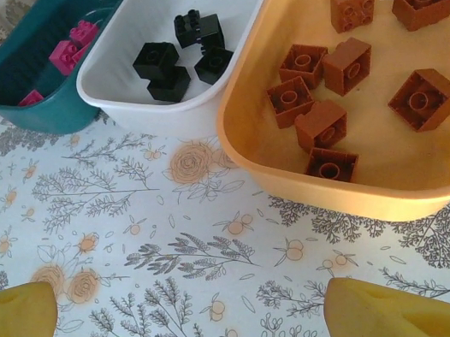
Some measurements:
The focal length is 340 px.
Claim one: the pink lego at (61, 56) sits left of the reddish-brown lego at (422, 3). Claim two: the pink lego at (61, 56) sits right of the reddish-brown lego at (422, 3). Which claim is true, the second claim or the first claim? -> The first claim.
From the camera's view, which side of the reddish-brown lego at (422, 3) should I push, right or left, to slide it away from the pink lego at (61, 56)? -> Left.
